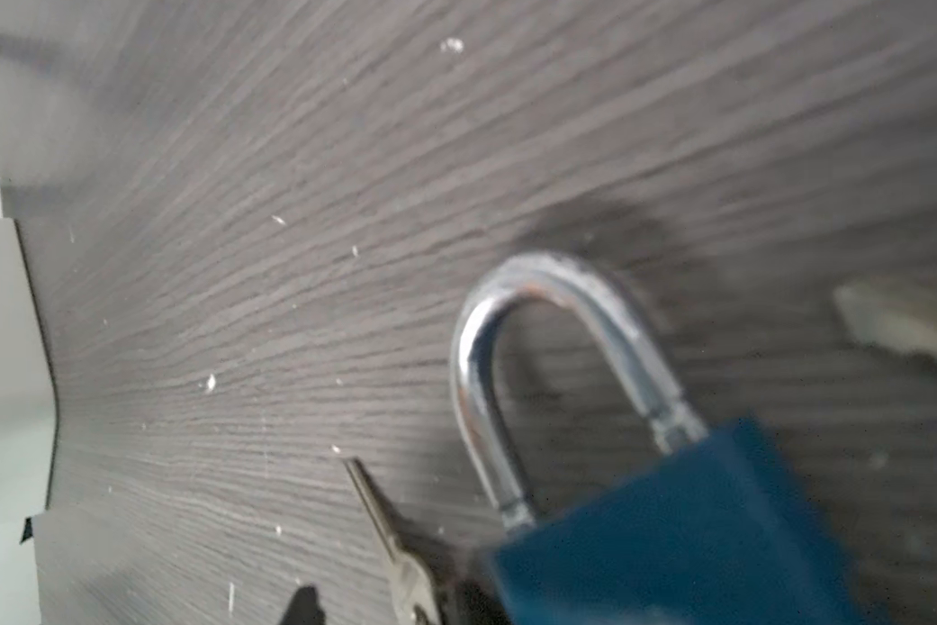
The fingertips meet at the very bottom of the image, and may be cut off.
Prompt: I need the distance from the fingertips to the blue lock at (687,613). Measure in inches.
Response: ~2.1 inches

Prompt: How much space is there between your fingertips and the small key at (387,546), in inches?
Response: ~0.7 inches

